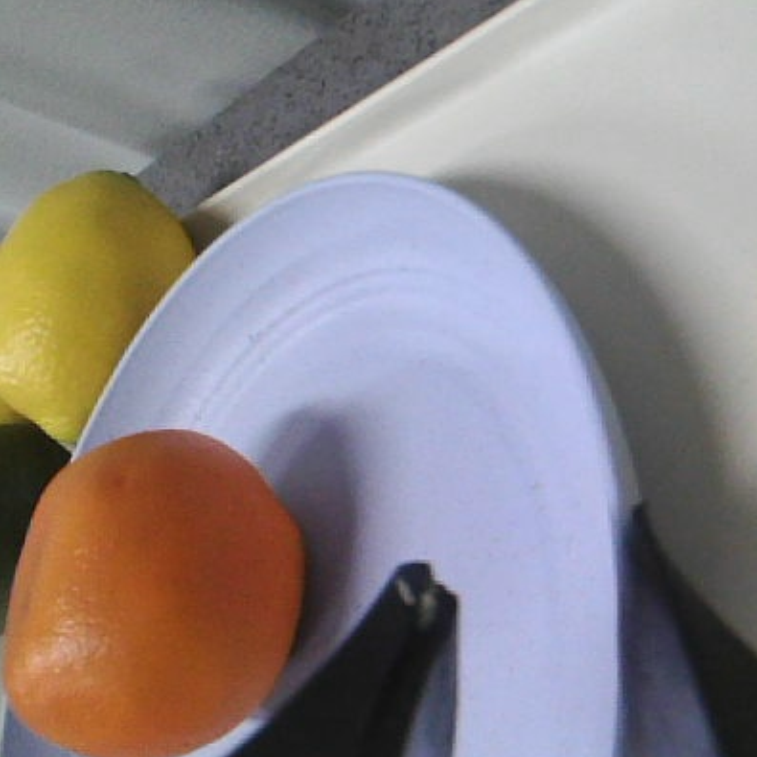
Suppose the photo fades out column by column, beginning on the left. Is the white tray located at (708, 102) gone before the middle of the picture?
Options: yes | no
no

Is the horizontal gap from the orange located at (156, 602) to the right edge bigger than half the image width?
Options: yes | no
yes

